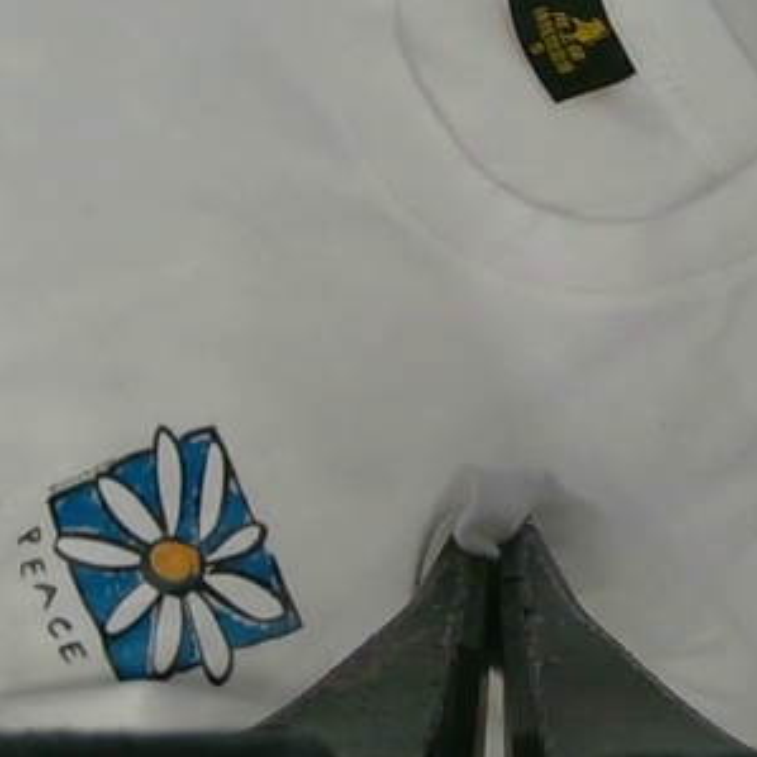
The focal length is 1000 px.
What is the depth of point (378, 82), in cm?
32.7
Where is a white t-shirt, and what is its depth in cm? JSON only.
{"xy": [173, 218], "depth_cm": 33.6}
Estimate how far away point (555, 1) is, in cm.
31.5
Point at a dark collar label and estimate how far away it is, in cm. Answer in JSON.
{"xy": [570, 46], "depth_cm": 31.5}
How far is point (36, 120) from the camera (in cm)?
34.3
